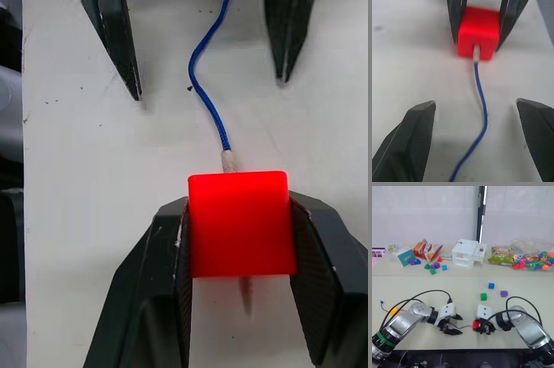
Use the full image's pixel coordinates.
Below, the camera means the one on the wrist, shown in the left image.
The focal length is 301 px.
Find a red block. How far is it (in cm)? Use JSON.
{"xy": [241, 223], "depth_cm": 8.3}
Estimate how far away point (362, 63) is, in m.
0.122
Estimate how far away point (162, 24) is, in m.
0.135
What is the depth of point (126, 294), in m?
0.061
